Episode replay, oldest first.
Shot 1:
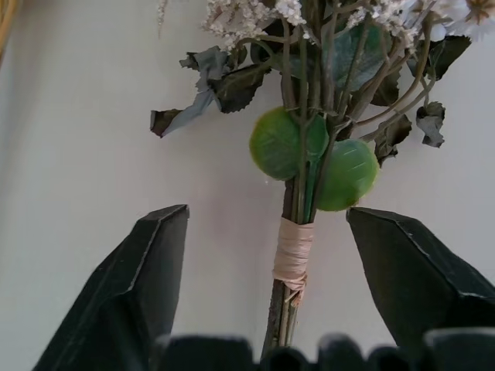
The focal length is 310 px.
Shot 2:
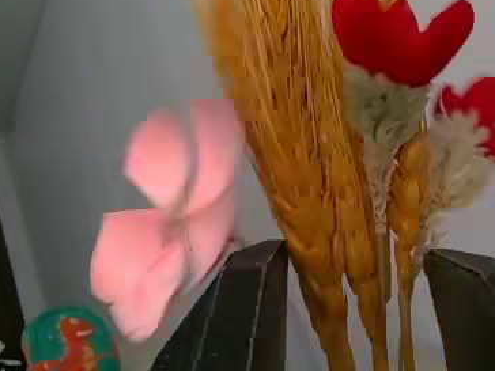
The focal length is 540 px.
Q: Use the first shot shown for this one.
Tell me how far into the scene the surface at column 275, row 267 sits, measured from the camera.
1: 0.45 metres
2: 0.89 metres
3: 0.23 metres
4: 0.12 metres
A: 4
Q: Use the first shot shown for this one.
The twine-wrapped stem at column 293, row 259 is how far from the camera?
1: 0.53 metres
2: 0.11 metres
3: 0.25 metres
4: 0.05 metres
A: 2
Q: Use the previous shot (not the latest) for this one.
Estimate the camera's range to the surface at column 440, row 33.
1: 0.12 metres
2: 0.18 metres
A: 1
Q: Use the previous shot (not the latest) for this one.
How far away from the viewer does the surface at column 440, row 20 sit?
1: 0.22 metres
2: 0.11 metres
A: 2
